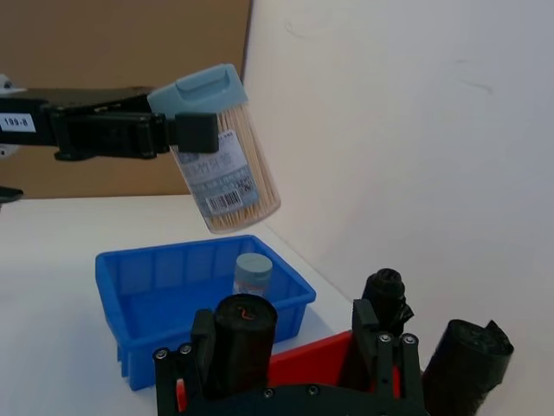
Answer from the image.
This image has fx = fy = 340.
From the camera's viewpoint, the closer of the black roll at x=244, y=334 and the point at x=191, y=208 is the black roll at x=244, y=334.
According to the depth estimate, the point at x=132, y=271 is 46 centimetres from the camera.
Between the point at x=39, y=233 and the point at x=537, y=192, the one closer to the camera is the point at x=537, y=192.
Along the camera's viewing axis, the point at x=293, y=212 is 68 centimetres out.
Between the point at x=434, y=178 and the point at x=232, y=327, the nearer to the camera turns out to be the point at x=232, y=327.
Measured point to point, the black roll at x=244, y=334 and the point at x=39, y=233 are 52 centimetres apart.
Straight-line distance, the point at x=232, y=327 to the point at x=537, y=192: 32 centimetres.
